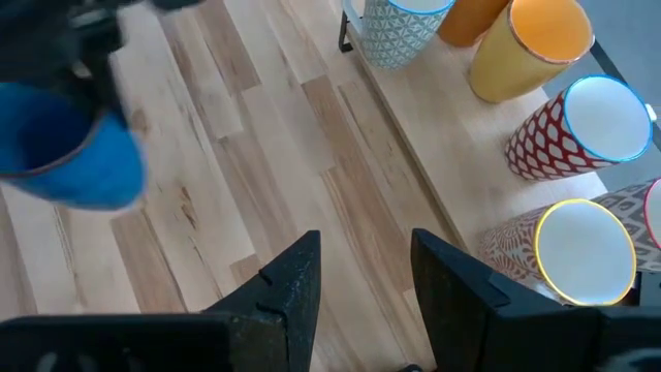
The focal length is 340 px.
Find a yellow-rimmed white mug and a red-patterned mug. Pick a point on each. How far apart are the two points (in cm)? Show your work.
Yellow-rimmed white mug: at (561, 248), depth ≈ 25.6 cm
Red-patterned mug: at (586, 133), depth ≈ 28.6 cm
Offset in the image plane ≈ 10.2 cm
Depth offset = 28.6 - 25.6 = 3.0 cm
Total distance = sqrt(offset in the image plane^2 + depth offset^2) = sqrt(10.2^2 + 3.0^2) = 10.6 cm
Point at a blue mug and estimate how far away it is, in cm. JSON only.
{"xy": [72, 161], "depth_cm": 21.2}
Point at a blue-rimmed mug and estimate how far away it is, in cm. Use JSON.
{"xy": [398, 25], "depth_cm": 31.5}
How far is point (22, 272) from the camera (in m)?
0.345
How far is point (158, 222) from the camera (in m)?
0.373
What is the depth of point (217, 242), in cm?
37.5
